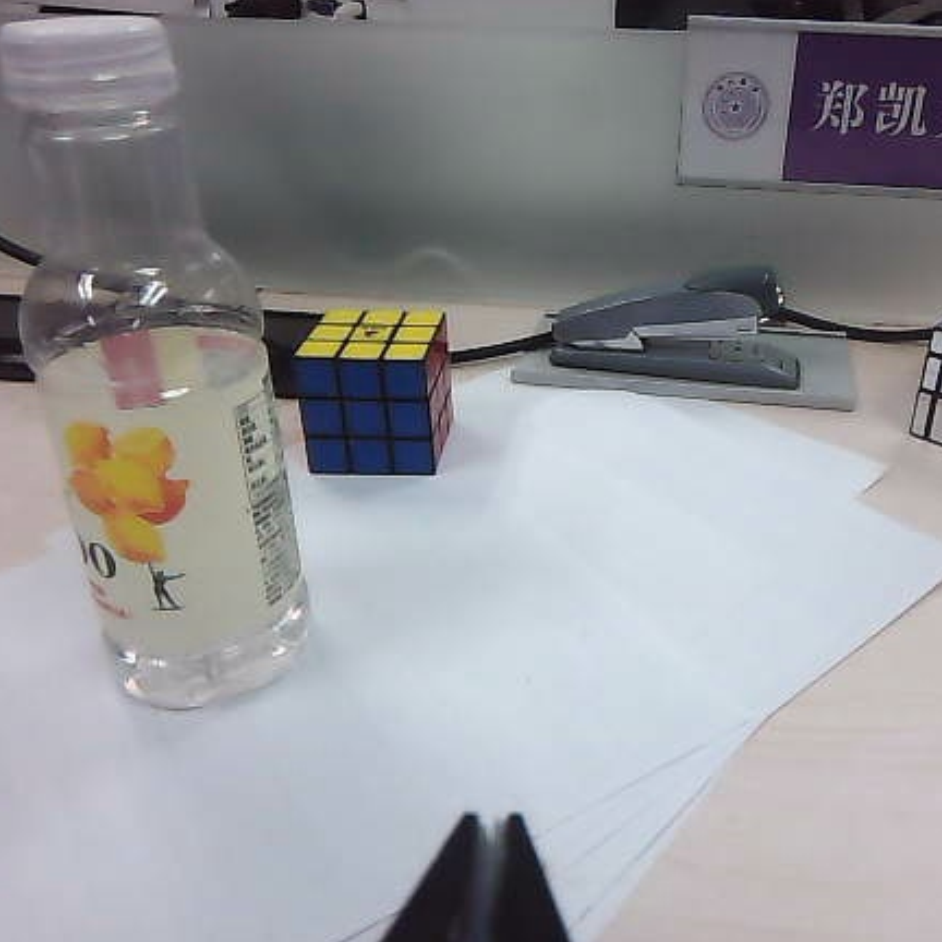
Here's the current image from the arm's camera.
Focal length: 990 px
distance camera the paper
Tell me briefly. I'd say 345 mm.
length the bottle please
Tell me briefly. I make the bottle about 201 mm.
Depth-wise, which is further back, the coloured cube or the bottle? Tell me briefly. The more distant is the coloured cube.
